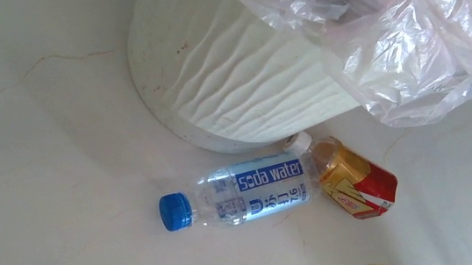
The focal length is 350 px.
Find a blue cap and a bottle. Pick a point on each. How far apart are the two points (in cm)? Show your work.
Blue cap: pixel (175, 209), depth ≈ 29.2 cm
Bottle: pixel (236, 195), depth ≈ 30.4 cm
Offset across the image ≈ 5.3 cm
Depth offset = 30.4 − 29.2 = 1.2 cm
Total distance = √(offset across the image² + depth offset²) = √(5.3² + 1.2²) = 5.4 cm
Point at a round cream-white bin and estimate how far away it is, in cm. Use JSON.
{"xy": [232, 83], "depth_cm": 23.9}
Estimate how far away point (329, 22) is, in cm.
14.5
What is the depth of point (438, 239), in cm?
46.5
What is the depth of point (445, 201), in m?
0.494
